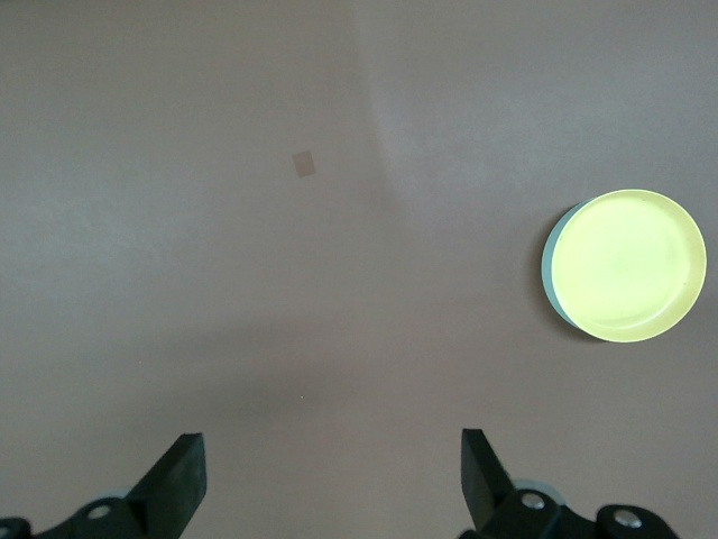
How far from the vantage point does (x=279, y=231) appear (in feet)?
1.832

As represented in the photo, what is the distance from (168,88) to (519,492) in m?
0.593

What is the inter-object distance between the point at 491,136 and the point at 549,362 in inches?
11.85

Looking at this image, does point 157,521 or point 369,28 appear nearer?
point 157,521

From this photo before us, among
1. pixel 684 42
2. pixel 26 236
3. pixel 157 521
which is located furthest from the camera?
pixel 26 236

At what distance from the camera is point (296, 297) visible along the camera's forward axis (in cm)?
56.7

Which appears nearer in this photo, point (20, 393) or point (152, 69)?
point (152, 69)

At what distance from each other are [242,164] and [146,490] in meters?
0.487

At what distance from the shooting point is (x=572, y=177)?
0.545 metres

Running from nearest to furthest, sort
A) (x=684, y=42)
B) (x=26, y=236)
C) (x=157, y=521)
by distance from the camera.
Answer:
(x=157, y=521), (x=684, y=42), (x=26, y=236)

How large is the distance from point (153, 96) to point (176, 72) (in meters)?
0.042

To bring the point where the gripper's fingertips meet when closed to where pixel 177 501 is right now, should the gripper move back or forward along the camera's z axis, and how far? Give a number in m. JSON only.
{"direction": "back", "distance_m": 0.036}

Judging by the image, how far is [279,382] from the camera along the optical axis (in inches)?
22.82

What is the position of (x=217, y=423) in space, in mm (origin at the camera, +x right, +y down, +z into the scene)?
(-198, 203, 588)

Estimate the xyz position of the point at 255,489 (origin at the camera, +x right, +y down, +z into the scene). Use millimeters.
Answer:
(-148, 297, 597)

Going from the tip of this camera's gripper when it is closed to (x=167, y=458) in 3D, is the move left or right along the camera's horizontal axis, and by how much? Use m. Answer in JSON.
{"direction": "left", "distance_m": 0.048}

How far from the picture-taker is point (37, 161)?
0.556 m

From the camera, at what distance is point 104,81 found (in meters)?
0.543

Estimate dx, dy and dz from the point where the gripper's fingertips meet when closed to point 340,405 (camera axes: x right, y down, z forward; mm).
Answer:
(-19, 114, 417)

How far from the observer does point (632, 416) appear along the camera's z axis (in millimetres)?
575

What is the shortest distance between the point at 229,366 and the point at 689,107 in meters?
0.669

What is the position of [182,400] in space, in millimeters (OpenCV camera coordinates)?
(-244, 170, 586)

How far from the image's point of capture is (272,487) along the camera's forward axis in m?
0.596

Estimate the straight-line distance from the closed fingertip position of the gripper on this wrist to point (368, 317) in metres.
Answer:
0.404

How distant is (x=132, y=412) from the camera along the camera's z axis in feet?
1.933

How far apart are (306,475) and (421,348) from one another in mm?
236

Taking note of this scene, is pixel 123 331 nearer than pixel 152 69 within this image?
No
